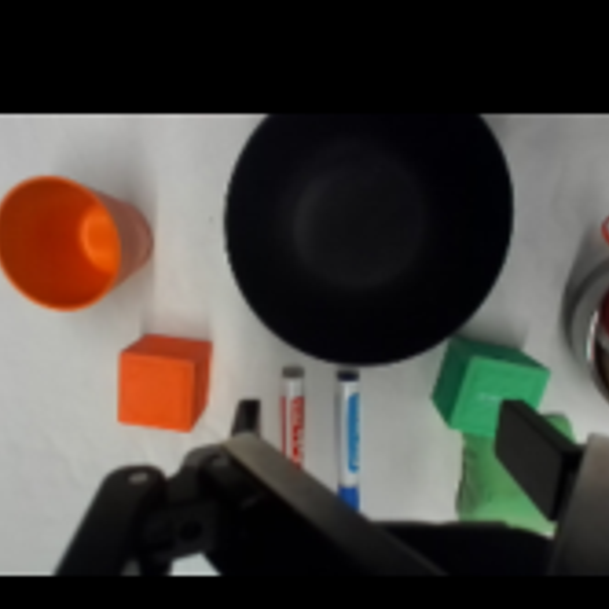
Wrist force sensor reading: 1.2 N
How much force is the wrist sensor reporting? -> 1.2 N.
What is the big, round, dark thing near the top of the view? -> A black bowl.
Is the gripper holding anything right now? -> No, its jaws look open and it doesn't seem to be holding anything.
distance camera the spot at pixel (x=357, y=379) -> 34.2 centimeters
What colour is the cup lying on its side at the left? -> The cup is orange.
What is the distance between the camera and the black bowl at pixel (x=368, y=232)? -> 33.1 centimeters
